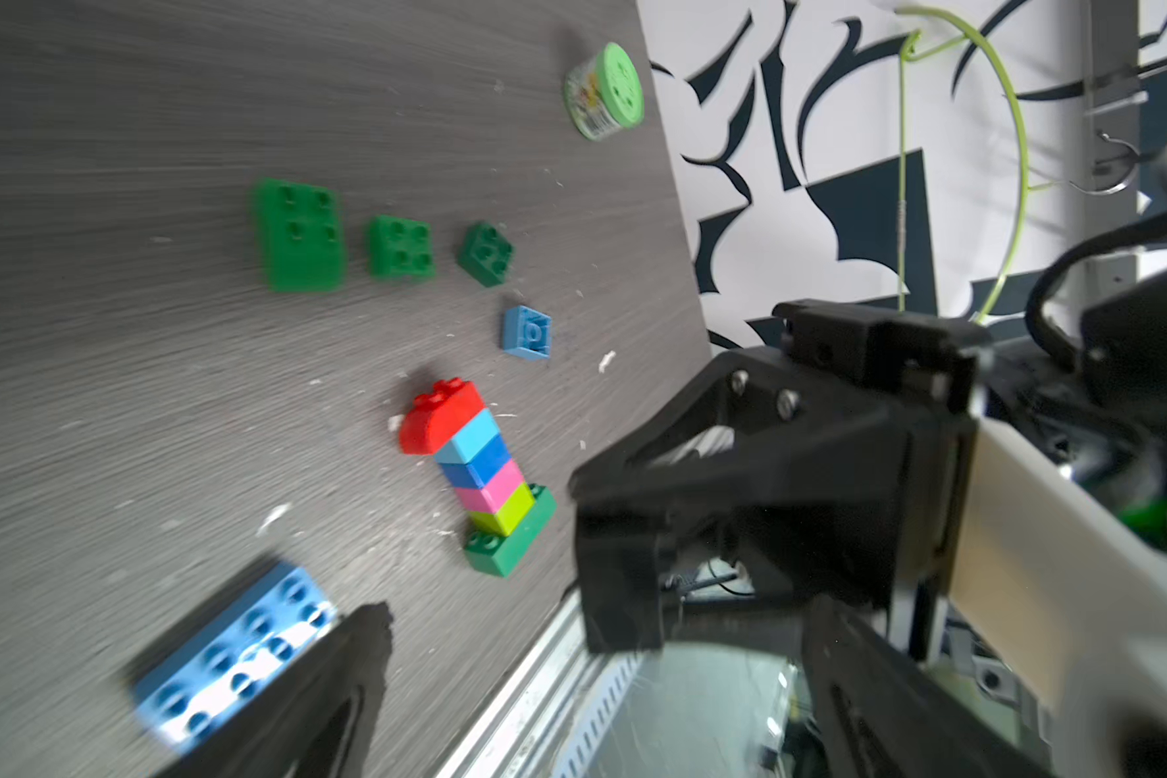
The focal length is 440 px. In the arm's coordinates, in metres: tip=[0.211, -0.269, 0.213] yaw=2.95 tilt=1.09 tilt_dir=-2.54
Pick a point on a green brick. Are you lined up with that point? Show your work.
Green brick: at (297, 209)
Spot straight below the gripper: (592, 630)
Error right in the image ≈ -0.014 m
Error up in the image ≈ 0.153 m
Image right, in the arm's axes = (cos(yaw), sin(yaw)) = (cos(2.95), sin(2.95)) = (-0.982, 0.190)
Image up, in the arm's axes = (-sin(yaw), cos(yaw)) = (-0.190, -0.982)
Move = error right · image right + error up · image up = -0.014 · (-0.982, 0.190) + 0.153 · (-0.190, -0.982) = (-0.015, -0.153) m
New position = tip + move = (0.211, -0.269) + (-0.015, -0.153) = (0.196, -0.422) m
Length of the move = √((-0.015)² + (-0.153)²) = 0.154 m
Lined up (within 0.02 m)? 0.154 ≥ 0.02, so no
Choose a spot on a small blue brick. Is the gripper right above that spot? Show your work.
Small blue brick: at (525, 324)
Spot straight below the gripper: (592, 630)
Error right in the image ≈ 0.148 m (measured in the arm's xy plane; from this camera angle, the point appears left of the landing spot)
Error up in the image ≈ 0.143 m
Image right, in the arm's axes = (cos(yaw), sin(yaw)) = (cos(2.95), sin(2.95)) = (-0.982, 0.190)
Image up, in the arm's axes = (-sin(yaw), cos(yaw)) = (-0.190, -0.982)
Move = error right · image right + error up · image up = 0.148 · (-0.982, 0.190) + 0.143 · (-0.190, -0.982) = (-0.173, -0.112) m
New position = tip + move = (0.211, -0.269) + (-0.173, -0.112) = (0.038, -0.381) m
Length of the move = √((-0.173)² + (-0.112)²) = 0.206 m
Lined up (within 0.02 m)? 0.206 ≥ 0.02, so no
